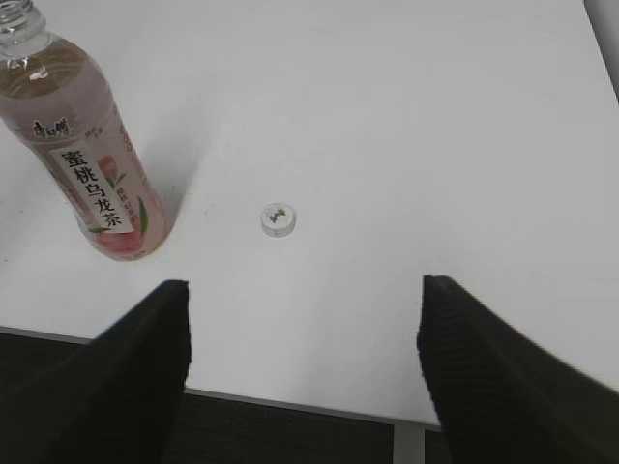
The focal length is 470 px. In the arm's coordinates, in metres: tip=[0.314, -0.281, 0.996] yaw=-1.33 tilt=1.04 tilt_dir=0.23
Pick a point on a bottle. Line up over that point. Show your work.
Bottle: at (102, 174)
Where the gripper would land: (294, 457)
Gap right in the image: about -0.125 m
Gap up in the image: about 0.152 m
Image right, in the arm's axes = (cos(yaw), sin(yaw)) = (cos(-1.33), sin(-1.33)) = (0.238, -0.971)
Image up, in the arm's axes = (-sin(yaw), cos(yaw)) = (0.971, 0.238)
Move = gap right * image right + gap up * image up = -0.125 * (0.238, -0.971) + 0.152 * (0.971, 0.238) = (0.118, 0.158) m
New position = tip + move = (0.314, -0.281) + (0.118, 0.158) = (0.432, -0.123) m
Length of the move = sqrt(0.118^2 + 0.158^2) = 0.197 m
Lined up before moving (within 0.02 m)? 0.197 >= 0.02, so no
